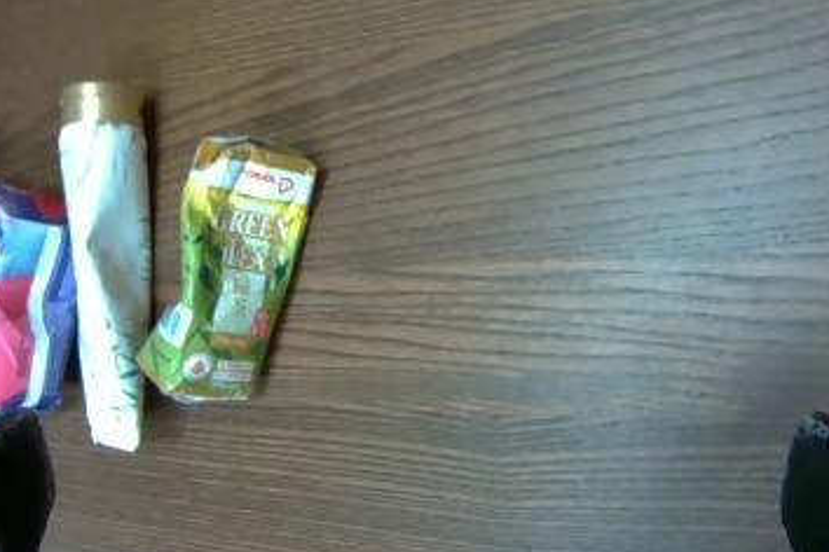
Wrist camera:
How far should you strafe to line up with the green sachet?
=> left: 9.4 centimetres
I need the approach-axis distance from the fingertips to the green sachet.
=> ~25.6 centimetres
